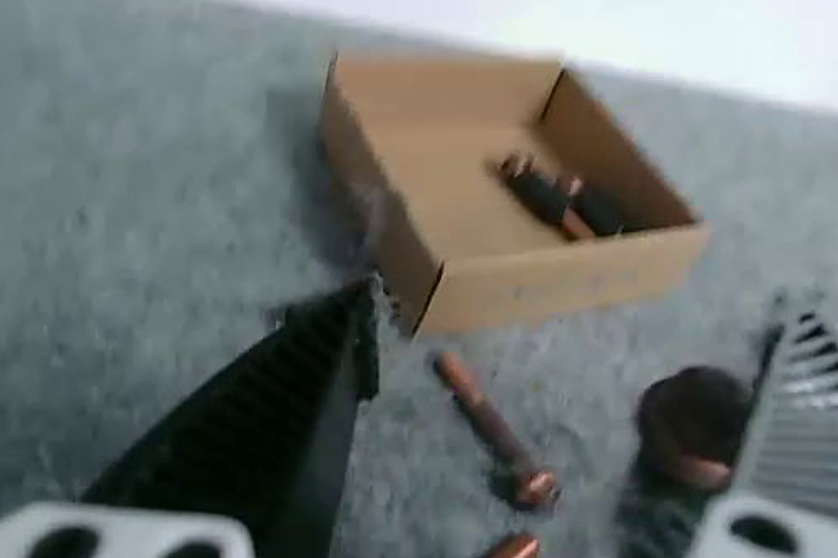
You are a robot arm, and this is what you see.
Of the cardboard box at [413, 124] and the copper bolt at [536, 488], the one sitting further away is the cardboard box.
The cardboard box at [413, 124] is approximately 16.9 cm in width.
